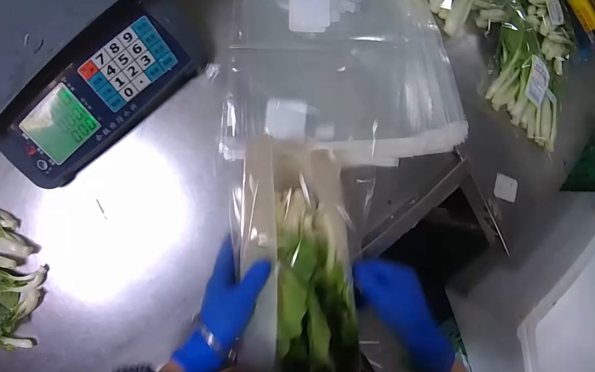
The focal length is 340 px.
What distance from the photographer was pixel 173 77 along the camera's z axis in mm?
414

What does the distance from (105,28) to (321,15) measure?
0.310m

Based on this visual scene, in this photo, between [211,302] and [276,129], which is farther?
[276,129]

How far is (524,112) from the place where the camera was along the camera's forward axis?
50.5cm

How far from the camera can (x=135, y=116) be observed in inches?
16.35

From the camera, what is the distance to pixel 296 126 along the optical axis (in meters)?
0.460

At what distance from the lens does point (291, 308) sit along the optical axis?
1.093 feet

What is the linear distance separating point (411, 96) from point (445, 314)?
0.565 metres

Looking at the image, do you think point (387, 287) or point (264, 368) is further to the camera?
point (387, 287)

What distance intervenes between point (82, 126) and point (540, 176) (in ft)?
2.557

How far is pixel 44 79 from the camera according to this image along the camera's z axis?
0.315 metres

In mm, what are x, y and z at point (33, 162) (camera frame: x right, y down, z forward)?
(-360, -29, 356)

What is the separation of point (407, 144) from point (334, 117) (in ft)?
0.391

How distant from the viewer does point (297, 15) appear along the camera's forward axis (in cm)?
46.0

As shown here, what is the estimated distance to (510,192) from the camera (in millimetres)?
524

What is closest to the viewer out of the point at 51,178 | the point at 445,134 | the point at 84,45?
the point at 84,45

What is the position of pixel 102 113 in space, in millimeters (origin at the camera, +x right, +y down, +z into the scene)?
(-257, -95, 384)

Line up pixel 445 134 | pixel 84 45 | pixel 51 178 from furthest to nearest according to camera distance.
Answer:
pixel 445 134 → pixel 51 178 → pixel 84 45

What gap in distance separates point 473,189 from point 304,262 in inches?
13.91

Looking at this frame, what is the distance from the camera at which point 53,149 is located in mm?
367

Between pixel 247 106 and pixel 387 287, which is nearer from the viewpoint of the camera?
pixel 387 287

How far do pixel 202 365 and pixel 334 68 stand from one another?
0.414 meters

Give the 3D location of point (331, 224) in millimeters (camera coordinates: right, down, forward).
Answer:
(40, 45, 394)
